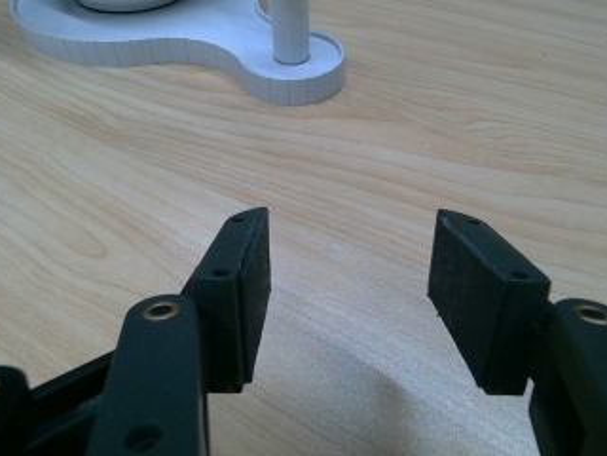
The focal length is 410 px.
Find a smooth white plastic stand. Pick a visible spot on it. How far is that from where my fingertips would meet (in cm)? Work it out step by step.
Where the fingertips would meet: at (350, 251), depth ≈ 11.2 cm
Smooth white plastic stand: at (213, 33), depth ≈ 24.1 cm
Forward = object depth − fingertip depth = 24.1 − 11.2 = 12.9 cm
Right of the fingertips ≈ -7.0 cm
Down from the fingertips ≈ -12.0 cm
Straight-line distance = √(forward² + right² + down²) = √(12.9² + (-7.0)² + (-12.0)²) = 19.0 cm
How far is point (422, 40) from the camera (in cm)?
27.0
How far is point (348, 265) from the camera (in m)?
0.151
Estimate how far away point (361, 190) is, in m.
0.177
